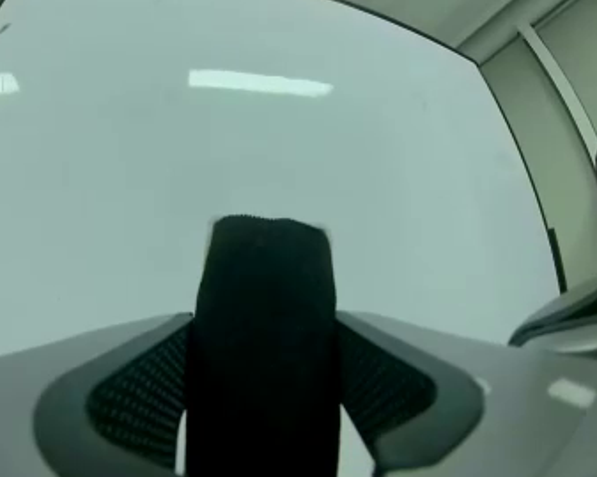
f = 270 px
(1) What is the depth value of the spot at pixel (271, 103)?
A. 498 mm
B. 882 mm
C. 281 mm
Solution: C
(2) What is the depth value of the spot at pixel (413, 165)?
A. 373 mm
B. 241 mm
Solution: A
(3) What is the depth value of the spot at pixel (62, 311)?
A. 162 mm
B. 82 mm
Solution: A
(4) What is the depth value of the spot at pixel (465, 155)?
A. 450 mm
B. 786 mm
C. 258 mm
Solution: A
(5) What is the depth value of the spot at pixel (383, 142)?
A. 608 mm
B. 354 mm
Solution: B
